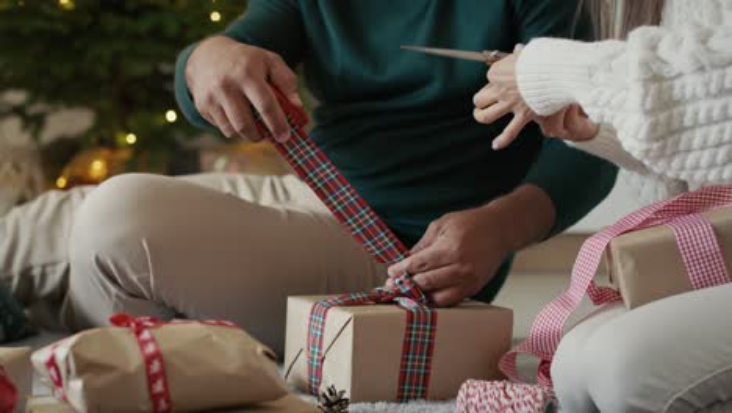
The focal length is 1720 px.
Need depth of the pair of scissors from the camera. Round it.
around 174 cm

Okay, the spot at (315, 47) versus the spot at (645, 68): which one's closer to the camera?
the spot at (645, 68)

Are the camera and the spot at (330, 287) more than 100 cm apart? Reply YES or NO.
YES

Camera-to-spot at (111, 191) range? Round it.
around 207 cm

